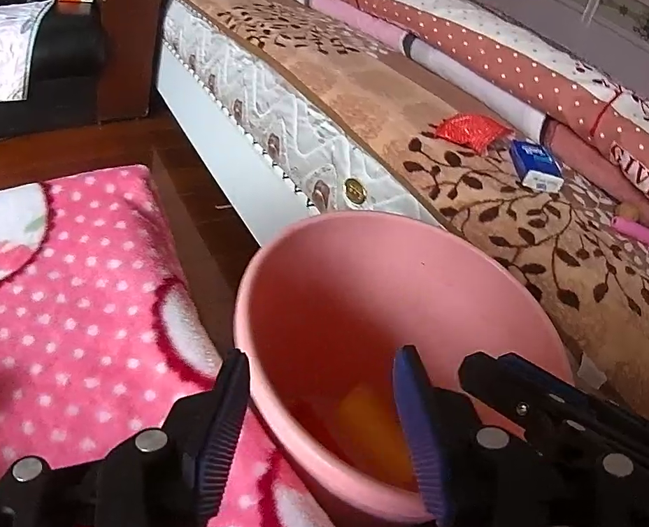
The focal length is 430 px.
Can you measure point x=561, y=251 to point x=535, y=384 in cm?
Answer: Approx. 30.6cm.
Can you measure point x=138, y=286 to point x=128, y=158 in cm?
Answer: Approx. 106.2cm.
Can you measure point x=585, y=168 to point x=392, y=240 in cm?
Answer: Approx. 41.5cm.
If you measured from the camera, would point x=128, y=158 or point x=392, y=240 be closer?
Answer: Point x=392, y=240.
At what distance from the camera does point x=585, y=168 appear in cm?
Answer: Approx. 54.7cm.
Work out how far point x=561, y=251 is from the camera's viewpoint. (Unit: cm)
Answer: Approx. 40.6cm.
